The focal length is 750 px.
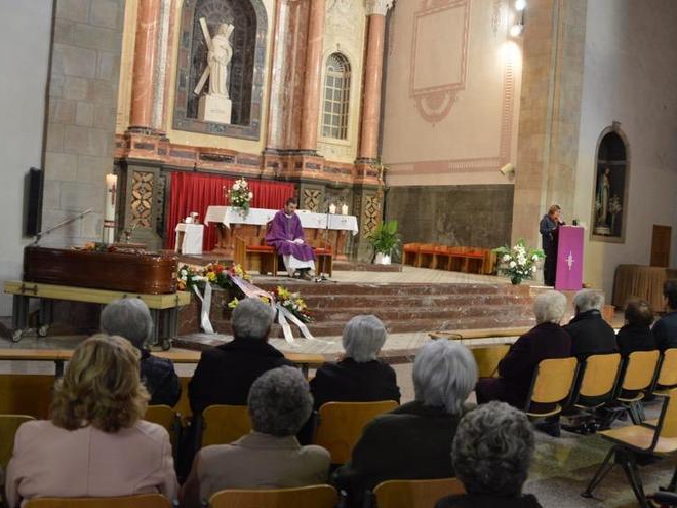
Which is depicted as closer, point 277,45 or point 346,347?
point 346,347

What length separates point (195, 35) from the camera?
16022 mm

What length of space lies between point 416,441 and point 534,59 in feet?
42.8

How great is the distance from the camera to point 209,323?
879 cm

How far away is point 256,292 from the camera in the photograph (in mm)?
8774

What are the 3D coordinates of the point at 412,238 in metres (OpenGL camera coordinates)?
(1.71, 0.35, -17.16)

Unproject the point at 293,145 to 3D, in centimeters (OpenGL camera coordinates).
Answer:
(-99, 242, -1677)

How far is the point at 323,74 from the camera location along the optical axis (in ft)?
56.5

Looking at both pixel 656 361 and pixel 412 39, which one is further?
pixel 412 39

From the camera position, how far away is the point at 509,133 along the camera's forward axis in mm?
15032

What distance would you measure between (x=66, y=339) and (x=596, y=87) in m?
11.5

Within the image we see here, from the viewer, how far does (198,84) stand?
52.7 feet

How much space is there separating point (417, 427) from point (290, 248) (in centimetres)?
848

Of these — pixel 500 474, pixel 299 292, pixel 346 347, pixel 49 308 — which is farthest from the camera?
pixel 299 292

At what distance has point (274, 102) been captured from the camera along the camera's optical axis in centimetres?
1677

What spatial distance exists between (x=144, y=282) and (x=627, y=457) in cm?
507

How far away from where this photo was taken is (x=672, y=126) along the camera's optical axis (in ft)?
54.5

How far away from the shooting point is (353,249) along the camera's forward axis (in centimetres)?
1739

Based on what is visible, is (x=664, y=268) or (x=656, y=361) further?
(x=664, y=268)

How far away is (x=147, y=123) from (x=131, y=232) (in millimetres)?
2134

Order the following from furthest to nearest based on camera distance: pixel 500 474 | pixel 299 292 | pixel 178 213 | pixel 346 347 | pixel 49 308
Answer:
pixel 178 213 → pixel 299 292 → pixel 49 308 → pixel 346 347 → pixel 500 474

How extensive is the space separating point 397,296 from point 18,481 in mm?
8667

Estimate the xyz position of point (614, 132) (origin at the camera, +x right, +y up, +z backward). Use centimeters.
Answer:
(585, 256, -1565)
